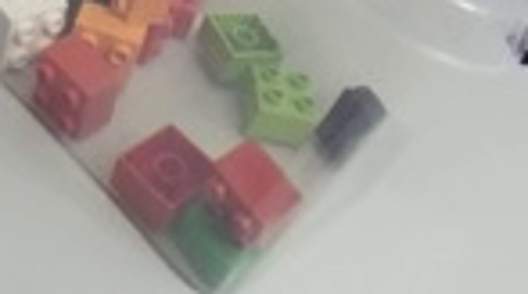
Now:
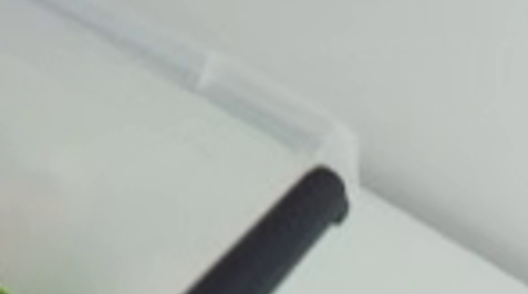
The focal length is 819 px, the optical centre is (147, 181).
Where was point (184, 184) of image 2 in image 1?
out of view
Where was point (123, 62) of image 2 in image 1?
out of view
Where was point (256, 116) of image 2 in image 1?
out of view
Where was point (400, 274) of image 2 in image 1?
out of view
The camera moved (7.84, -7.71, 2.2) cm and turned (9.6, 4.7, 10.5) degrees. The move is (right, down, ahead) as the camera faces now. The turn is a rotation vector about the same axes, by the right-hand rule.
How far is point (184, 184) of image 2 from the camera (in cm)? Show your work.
Same point in image 1: out of view, so can't triangulate
Depth by eye ≈ 33.7 cm
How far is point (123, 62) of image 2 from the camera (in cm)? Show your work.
Same point in image 1: out of view, so can't triangulate
Depth by eye ≈ 33.3 cm
